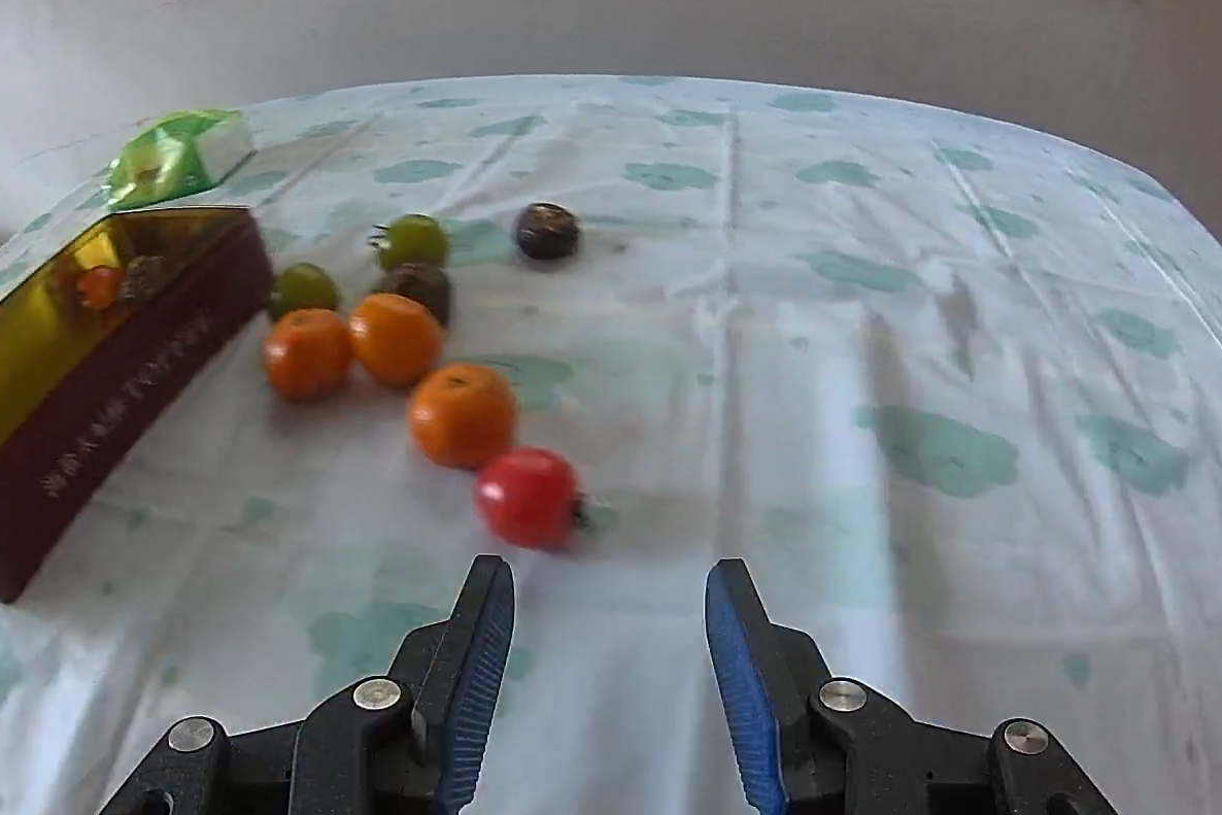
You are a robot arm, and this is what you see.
If the red tomato at pixel x=525, y=496 gets picked up only if it is not closer to the camera than the green tomato at pixel x=405, y=240, does the red tomato at pixel x=525, y=496 get picked up?
No.
If you swept your eyes down from the top edge of the picture, which of the green tomato at pixel x=405, y=240 or the red tomato at pixel x=525, y=496 would you come to first?
The green tomato.
